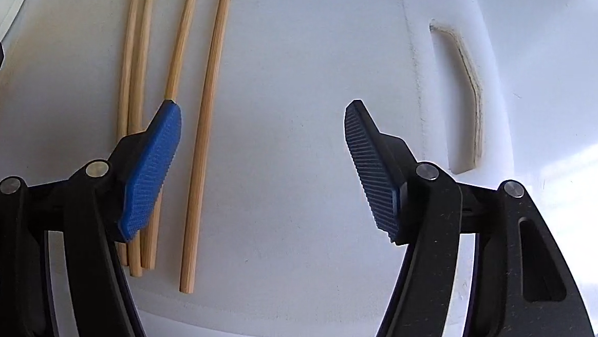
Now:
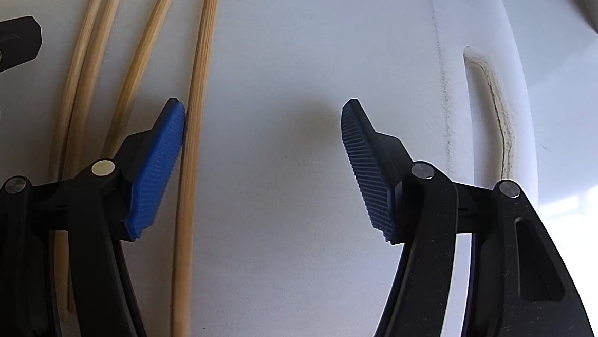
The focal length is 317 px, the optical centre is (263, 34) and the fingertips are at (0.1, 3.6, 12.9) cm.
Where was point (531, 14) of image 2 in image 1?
out of view
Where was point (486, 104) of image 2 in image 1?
[455, 64]
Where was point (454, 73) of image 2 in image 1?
[421, 43]
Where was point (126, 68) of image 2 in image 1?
[164, 79]
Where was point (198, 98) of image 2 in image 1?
[209, 99]
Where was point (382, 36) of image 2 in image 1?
[358, 22]
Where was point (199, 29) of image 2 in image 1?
[211, 40]
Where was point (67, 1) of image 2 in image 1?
[105, 30]
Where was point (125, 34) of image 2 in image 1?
[159, 52]
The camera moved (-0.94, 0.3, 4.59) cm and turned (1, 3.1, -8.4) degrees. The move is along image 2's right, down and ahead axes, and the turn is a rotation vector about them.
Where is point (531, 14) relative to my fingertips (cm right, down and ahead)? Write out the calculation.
Same point in image 1: out of view, so can't triangulate
Depth by eye ~ 17.4 cm
Right of the camera ~ 20.2 cm
Down from the camera ~ -1.5 cm
From the fingertips = (right, down, depth) - fingertips = (20.2, -1.5, 17.4) - (0.1, 3.6, 12.9) = (20.1, -5.1, 4.5) cm
If I closed now, would that point be between the fingertips? no
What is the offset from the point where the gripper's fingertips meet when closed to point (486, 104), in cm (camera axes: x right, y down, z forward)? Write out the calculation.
Same point in image 1: (455, 64)
Lens distortion: too large to triangulate
Depth by eye ~ 13.0 cm
Right of the camera ~ 11.5 cm
Down from the camera ~ 3.6 cm
From the fingertips = (right, down, depth) - fingertips = (11.5, 3.6, 13.0) - (0.1, 3.6, 12.9) = (11.4, 0.0, 0.1) cm
If I closed now, would that point be between the fingertips? no
